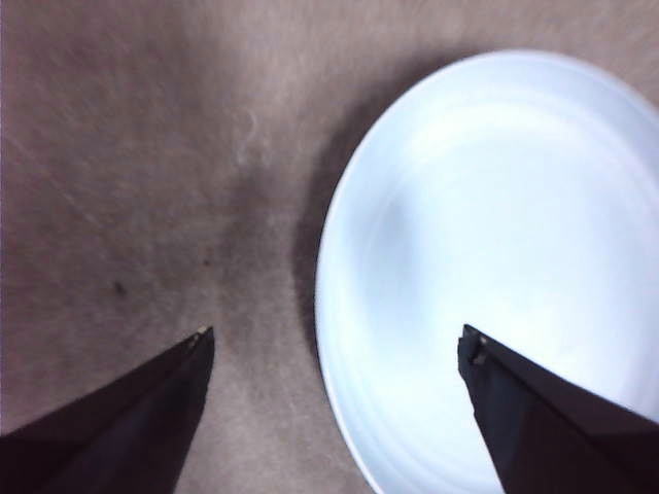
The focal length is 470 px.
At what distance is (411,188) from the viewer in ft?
0.620

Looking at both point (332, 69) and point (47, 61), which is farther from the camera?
point (332, 69)

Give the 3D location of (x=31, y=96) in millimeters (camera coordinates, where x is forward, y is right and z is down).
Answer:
(154, -101, -50)

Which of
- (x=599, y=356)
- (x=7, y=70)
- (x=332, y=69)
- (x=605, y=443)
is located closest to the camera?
(x=605, y=443)

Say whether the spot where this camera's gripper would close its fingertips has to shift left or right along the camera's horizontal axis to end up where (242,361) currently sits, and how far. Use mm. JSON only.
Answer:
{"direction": "left", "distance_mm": 35}

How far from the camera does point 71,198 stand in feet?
0.507

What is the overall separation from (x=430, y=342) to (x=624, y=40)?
195mm

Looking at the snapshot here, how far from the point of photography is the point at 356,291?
7.01 inches

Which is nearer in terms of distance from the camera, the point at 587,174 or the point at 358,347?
the point at 358,347

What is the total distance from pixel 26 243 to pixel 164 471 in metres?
0.092

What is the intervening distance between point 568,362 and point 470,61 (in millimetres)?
135

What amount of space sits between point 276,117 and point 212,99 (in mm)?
24

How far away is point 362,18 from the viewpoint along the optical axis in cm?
19.7

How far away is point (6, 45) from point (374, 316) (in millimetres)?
157

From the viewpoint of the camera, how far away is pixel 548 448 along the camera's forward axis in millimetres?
89

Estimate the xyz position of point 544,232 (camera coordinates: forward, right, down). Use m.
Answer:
(0.208, 0.092, -0.007)

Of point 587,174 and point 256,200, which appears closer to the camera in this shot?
point 256,200

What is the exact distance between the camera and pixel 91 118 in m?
0.159

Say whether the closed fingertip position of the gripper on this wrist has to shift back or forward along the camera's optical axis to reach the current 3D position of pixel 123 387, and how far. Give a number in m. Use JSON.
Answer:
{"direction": "back", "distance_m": 0.028}

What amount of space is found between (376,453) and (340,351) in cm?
3.7

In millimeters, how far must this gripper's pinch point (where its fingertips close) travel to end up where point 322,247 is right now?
49

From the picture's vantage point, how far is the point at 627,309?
219 mm

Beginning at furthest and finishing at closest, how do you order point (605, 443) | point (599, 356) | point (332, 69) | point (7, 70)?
point (599, 356)
point (332, 69)
point (7, 70)
point (605, 443)

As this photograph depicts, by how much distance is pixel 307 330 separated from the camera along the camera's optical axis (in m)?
0.175

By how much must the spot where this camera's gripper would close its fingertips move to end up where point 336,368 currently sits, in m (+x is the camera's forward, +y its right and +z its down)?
(0.039, -0.001, 0.012)

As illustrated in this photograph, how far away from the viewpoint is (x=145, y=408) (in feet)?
0.303

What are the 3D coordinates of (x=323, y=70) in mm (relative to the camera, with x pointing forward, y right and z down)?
(188, -5, -71)
